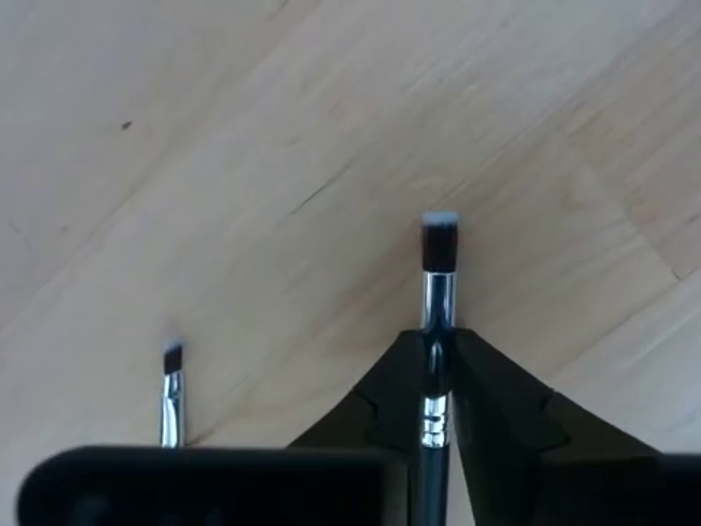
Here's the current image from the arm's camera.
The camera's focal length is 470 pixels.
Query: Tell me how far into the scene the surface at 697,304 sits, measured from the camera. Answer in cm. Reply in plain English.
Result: The surface at 697,304 sits 9cm from the camera.
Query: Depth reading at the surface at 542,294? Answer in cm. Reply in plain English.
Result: The photo places the surface at 542,294 at a depth of 10cm.
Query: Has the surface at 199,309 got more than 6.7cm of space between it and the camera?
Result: yep
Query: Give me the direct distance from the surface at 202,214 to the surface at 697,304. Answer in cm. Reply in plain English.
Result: From the surface at 202,214 to the surface at 697,304 it is 11cm.
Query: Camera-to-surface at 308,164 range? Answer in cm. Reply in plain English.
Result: The surface at 308,164 has a depth from the camera of 10cm.
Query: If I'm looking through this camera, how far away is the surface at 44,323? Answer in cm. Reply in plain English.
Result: Measured from the camera, the surface at 44,323 is 11cm away.
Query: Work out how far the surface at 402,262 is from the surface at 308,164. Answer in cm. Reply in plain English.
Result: The estimated distance from the surface at 308,164 to the surface at 402,262 is 3cm.
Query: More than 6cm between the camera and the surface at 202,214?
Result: yep
